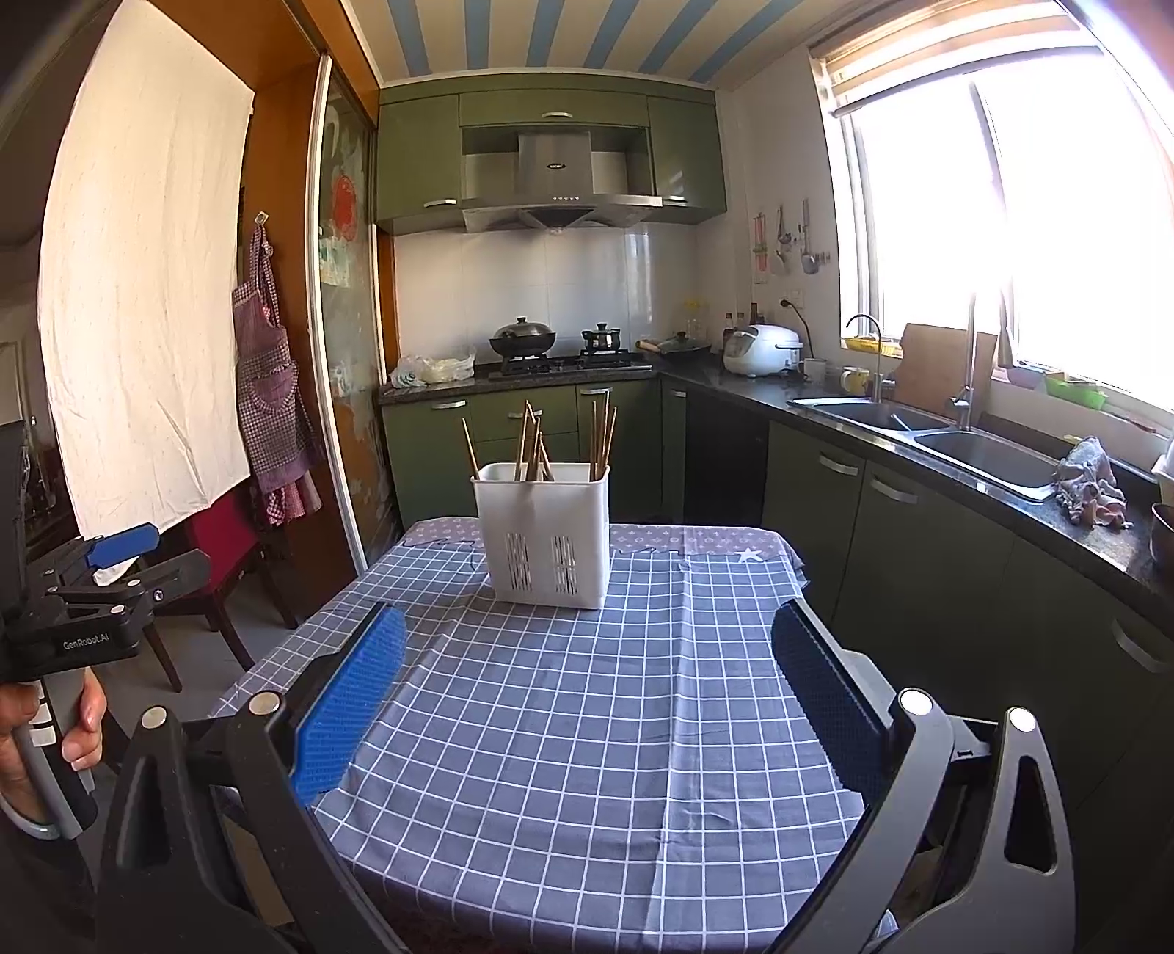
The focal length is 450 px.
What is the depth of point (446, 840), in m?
0.235
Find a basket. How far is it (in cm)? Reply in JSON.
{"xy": [544, 531], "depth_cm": 47.6}
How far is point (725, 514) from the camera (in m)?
1.563
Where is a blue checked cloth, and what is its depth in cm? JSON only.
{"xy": [617, 776], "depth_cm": 29.3}
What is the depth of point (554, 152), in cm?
179.0
